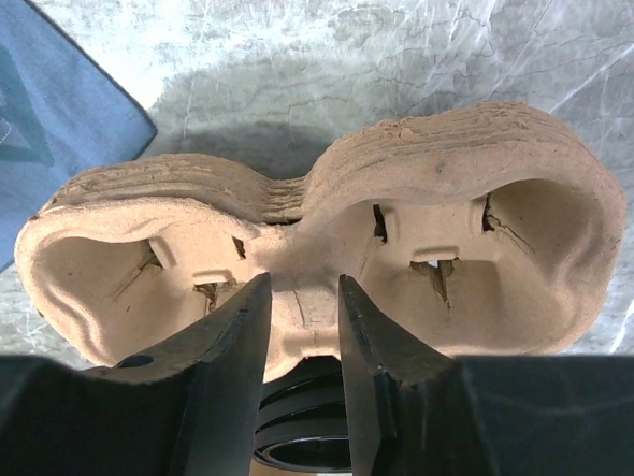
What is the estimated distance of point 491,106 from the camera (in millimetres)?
134

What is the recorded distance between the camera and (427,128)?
5.22 inches

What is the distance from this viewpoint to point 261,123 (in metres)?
0.190

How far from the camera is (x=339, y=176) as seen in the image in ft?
0.429

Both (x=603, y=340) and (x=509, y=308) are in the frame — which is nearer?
(x=509, y=308)

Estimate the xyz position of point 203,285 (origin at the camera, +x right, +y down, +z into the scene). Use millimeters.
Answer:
(-58, 24, 215)

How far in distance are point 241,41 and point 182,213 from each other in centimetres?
8.0

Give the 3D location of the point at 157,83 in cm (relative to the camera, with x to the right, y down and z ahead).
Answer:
(-6.9, -6.7, 18.1)

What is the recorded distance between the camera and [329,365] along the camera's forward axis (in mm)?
204

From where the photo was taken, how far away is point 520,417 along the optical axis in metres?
0.031

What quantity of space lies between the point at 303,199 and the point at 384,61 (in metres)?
0.071

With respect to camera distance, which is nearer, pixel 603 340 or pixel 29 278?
pixel 29 278

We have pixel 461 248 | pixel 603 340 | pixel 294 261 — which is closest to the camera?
pixel 294 261

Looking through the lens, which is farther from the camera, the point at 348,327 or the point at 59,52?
the point at 59,52

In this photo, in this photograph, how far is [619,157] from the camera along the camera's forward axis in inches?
7.45

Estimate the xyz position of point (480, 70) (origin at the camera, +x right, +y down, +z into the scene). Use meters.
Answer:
(0.067, -0.069, 0.171)

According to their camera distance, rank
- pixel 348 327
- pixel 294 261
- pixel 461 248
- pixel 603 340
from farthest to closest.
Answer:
pixel 603 340, pixel 461 248, pixel 294 261, pixel 348 327

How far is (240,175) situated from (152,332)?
4.04 inches

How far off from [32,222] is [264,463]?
0.171m

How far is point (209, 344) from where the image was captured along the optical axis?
86mm

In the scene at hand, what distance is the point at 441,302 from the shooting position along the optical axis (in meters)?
0.184

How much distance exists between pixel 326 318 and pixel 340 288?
2.8cm

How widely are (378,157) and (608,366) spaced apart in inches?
3.87
